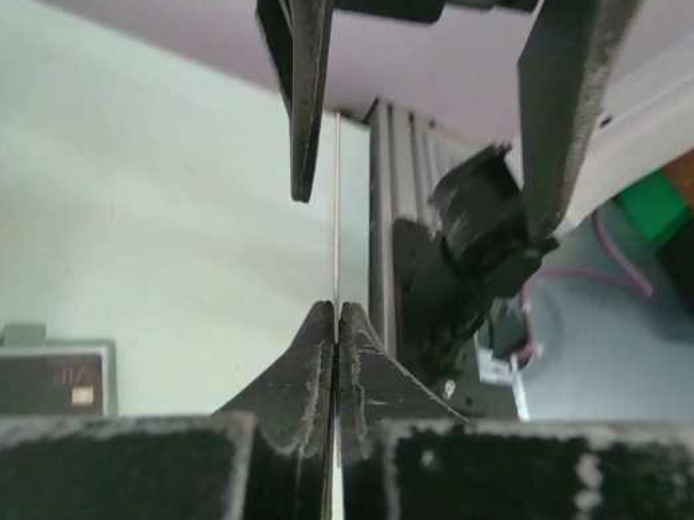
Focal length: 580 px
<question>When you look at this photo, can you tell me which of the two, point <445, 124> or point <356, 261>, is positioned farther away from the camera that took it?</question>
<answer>point <445, 124></answer>
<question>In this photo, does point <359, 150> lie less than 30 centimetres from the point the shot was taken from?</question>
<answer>no</answer>
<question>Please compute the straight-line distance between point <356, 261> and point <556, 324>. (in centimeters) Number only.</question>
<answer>21.8</answer>
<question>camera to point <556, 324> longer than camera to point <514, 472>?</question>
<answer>yes</answer>
